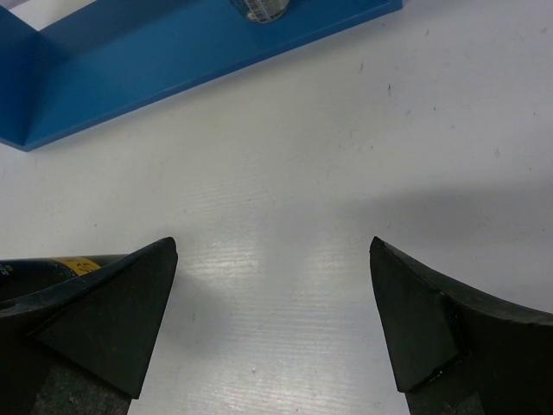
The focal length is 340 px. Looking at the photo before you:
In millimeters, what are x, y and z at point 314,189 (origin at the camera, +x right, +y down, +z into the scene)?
(28, -14, 300)

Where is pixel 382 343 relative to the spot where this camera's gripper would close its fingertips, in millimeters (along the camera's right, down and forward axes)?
(79, 84, 101)

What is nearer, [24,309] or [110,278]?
[24,309]

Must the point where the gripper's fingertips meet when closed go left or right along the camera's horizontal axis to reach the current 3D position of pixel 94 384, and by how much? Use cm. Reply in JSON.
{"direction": "left", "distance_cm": 4.5}

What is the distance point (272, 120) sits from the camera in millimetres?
334

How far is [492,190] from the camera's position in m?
0.249

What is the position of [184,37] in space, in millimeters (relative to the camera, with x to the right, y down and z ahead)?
(-116, -197, 395)

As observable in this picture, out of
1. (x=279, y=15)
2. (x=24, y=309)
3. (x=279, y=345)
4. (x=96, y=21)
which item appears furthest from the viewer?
(x=96, y=21)

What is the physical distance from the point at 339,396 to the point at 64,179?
0.403 meters

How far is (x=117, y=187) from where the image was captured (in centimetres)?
38.8

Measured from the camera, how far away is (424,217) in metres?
0.262

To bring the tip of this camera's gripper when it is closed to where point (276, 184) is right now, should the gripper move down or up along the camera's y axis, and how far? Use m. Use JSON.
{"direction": "up", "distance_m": 0.038}

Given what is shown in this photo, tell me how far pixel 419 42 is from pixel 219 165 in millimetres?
218

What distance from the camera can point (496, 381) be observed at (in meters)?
0.061

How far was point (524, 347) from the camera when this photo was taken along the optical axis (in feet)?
0.170

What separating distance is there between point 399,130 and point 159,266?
0.230 metres

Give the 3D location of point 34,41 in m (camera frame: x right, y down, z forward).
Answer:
(-0.374, -0.248, 0.506)

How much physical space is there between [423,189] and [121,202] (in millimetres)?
314

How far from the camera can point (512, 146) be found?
9.90 inches

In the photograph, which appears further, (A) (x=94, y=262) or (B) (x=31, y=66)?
(B) (x=31, y=66)

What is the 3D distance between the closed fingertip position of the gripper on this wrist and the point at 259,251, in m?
0.158

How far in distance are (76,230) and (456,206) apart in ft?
1.315

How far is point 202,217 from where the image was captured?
0.336 meters

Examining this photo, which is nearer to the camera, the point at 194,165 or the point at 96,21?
the point at 194,165

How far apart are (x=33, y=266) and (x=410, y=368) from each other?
9.90 inches

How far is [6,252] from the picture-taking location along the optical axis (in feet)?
1.417

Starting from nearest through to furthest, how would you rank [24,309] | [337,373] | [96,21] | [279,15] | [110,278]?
1. [24,309]
2. [110,278]
3. [337,373]
4. [279,15]
5. [96,21]
